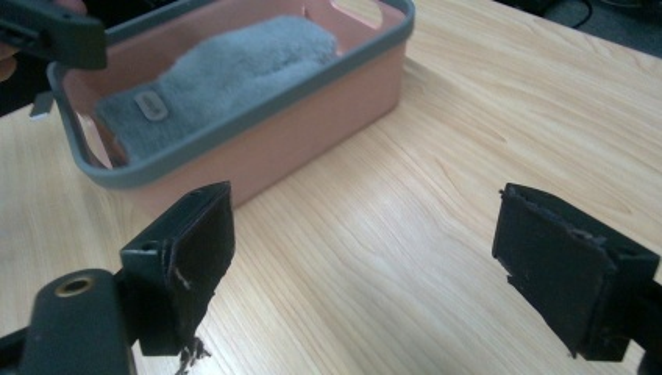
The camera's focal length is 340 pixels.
**Along the viewing direction, how far away is the cloth at (234, 66)?
1: 28.5 cm
2: 19.2 cm**
1

**Figure out the depth difference between the bin at (258, 110) and the closer spot at pixel (185, 305)
1: 7.0 cm
2: 10.2 cm
3: 15.0 cm
4: 22.1 cm**
3

**What distance is there between the spot at pixel (99, 219) and the bin at (258, 110)?
1: 52.1 cm
2: 30.7 cm
3: 88.3 cm
4: 18.1 cm**
4

**The spot at pixel (99, 219) closer than the spot at pixel (520, 219)?
1: No
2: Yes**
1

**the depth at the spot at pixel (106, 278)?
1: 24.8 cm
2: 12.4 cm
3: 6.2 cm**
3

**Please report the distance between the lens and the spot at pixel (269, 124).
1: 48.4 cm
2: 23.7 cm**
2

